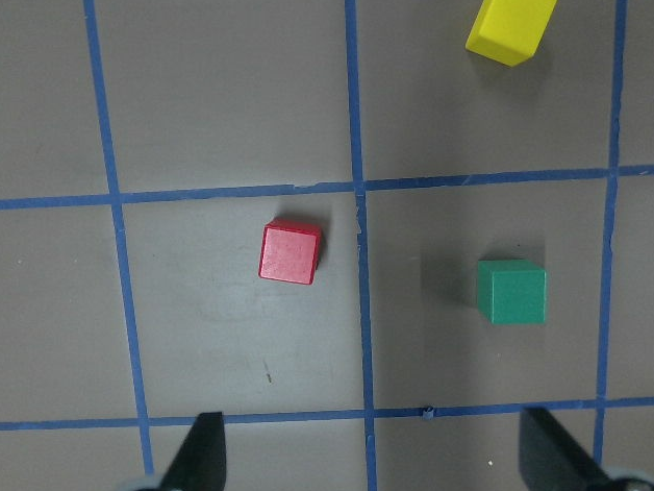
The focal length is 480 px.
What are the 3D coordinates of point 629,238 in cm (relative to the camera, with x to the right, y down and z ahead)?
(29.3, -0.7, 46.5)

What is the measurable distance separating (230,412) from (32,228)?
0.271 meters

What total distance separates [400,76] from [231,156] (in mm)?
174

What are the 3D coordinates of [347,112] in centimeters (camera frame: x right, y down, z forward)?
(1.9, -12.4, 45.1)

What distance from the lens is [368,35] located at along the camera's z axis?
1.437 ft

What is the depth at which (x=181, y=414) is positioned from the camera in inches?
20.10

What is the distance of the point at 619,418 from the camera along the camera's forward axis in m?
0.498

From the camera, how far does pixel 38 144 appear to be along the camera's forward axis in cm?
46.3

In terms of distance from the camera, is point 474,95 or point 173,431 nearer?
point 474,95

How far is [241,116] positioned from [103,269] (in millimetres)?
206

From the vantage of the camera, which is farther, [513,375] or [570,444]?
[513,375]

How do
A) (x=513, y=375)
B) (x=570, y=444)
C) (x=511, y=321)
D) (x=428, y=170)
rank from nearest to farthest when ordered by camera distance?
(x=570, y=444) → (x=511, y=321) → (x=428, y=170) → (x=513, y=375)

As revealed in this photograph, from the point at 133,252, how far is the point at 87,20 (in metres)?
0.218

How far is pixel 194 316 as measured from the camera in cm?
49.1

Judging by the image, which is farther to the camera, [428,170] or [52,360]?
[52,360]

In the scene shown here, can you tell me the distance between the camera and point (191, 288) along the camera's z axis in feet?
1.593

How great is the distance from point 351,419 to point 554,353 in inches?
8.60

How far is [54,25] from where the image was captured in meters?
0.443

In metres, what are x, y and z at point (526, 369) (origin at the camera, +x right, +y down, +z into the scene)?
(0.204, 0.127, 0.492)

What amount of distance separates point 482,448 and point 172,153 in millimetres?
437

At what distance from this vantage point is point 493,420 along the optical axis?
0.503 meters

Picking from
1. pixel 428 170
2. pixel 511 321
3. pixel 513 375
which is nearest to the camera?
pixel 511 321

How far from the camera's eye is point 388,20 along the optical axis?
43.5 cm
